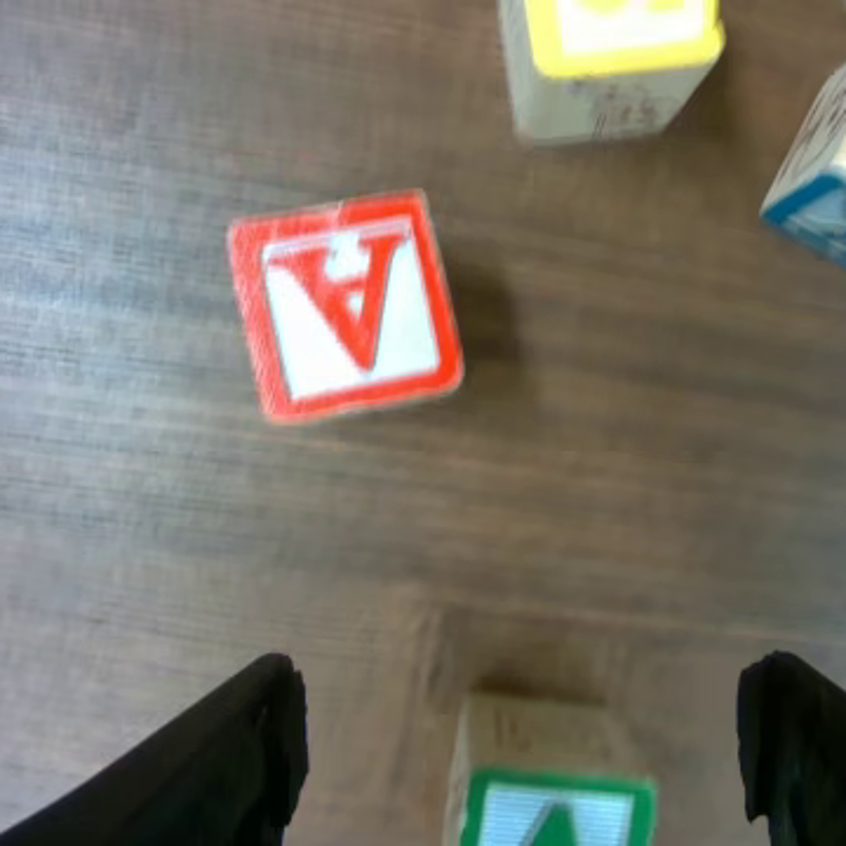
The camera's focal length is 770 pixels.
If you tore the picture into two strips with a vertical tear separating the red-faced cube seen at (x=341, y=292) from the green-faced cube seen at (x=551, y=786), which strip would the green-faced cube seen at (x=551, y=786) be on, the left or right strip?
right
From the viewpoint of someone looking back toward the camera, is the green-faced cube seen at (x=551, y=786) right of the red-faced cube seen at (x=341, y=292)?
no
